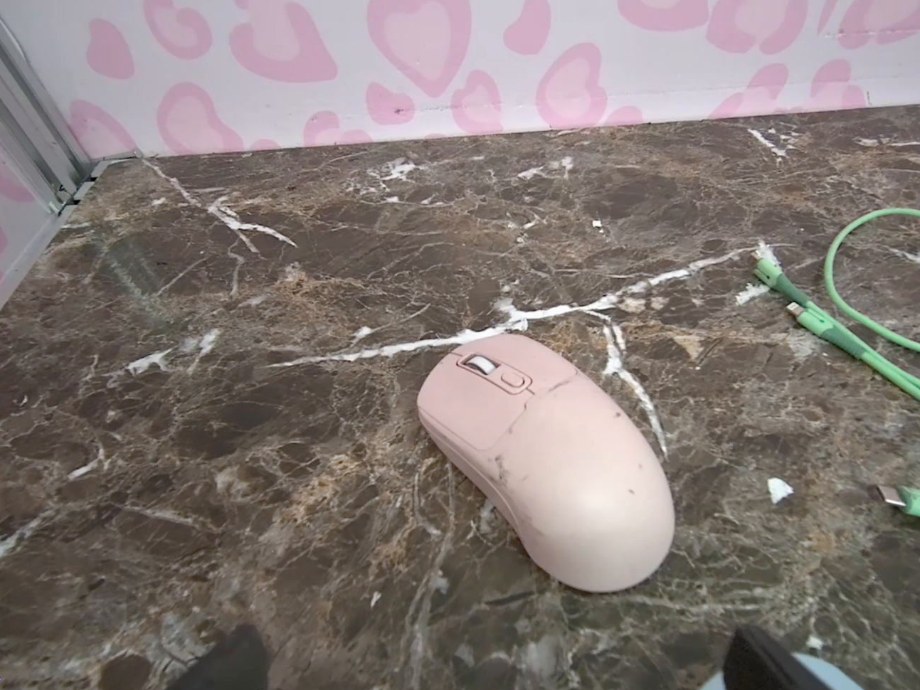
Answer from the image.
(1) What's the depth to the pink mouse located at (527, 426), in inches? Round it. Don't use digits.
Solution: seven inches
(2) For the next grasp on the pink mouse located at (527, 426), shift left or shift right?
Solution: right
